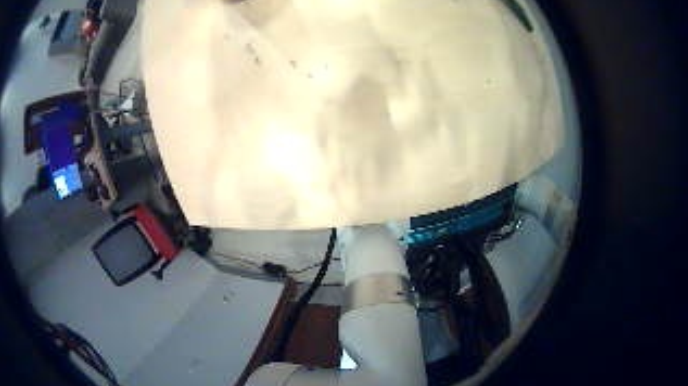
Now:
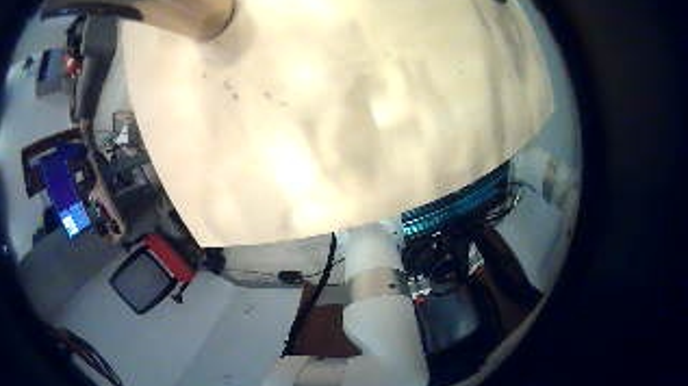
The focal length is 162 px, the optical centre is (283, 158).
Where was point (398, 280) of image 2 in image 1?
[405, 289]
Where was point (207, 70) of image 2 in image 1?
[230, 32]
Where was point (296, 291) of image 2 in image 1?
[278, 285]
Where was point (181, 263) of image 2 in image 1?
[166, 239]
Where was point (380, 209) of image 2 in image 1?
[389, 210]
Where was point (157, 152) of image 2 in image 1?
[163, 116]
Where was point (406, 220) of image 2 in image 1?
[412, 227]
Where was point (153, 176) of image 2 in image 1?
[152, 147]
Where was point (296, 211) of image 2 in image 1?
[301, 199]
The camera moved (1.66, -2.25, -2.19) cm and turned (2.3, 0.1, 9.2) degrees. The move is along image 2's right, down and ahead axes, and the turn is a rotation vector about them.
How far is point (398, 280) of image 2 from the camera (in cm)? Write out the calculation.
In image 1: (405, 289)
Lens distortion: too large to triangulate
Estimated depth ≈ 15.0 cm
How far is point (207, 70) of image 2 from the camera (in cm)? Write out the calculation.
In image 1: (230, 32)
Lens distortion: too large to triangulate
Estimated depth ≈ 24.1 cm
